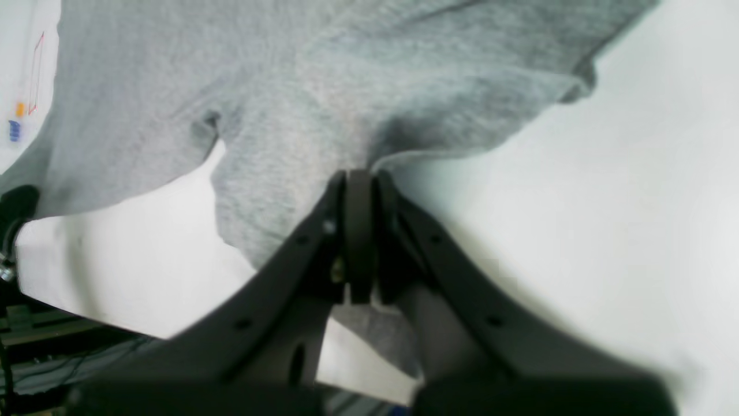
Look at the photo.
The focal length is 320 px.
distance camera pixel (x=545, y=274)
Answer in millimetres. 103mm
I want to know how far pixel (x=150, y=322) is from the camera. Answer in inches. 10.5in
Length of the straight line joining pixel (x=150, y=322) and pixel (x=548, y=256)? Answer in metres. 0.304m
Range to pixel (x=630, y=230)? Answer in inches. 3.6in
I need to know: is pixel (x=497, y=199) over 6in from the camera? No
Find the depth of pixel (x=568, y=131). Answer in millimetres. 98mm
